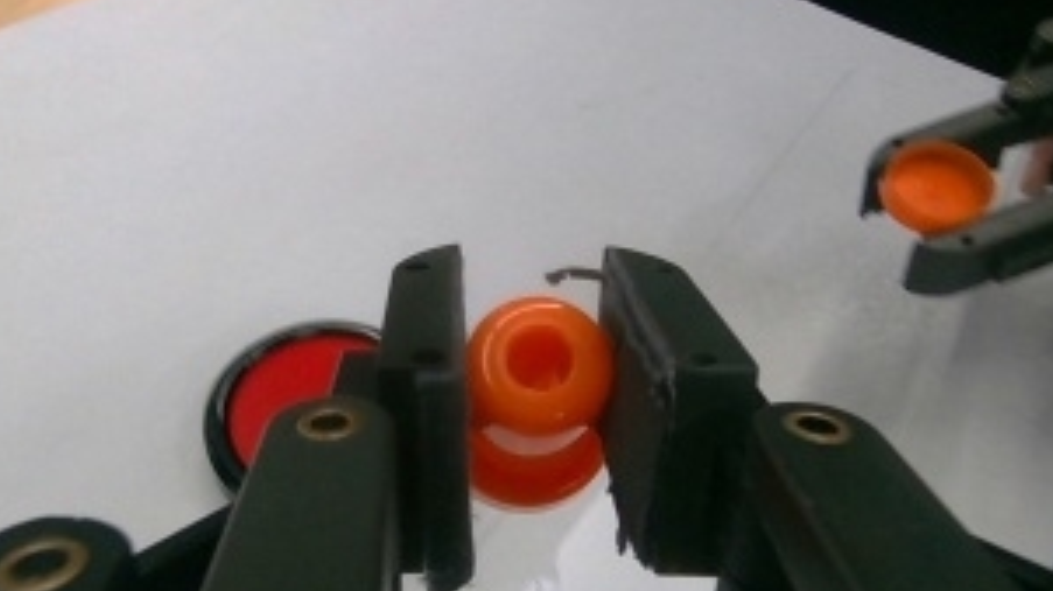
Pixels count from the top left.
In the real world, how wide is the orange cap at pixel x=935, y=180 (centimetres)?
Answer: 2.5 cm.
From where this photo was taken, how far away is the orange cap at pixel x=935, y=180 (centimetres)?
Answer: 20.4 cm.
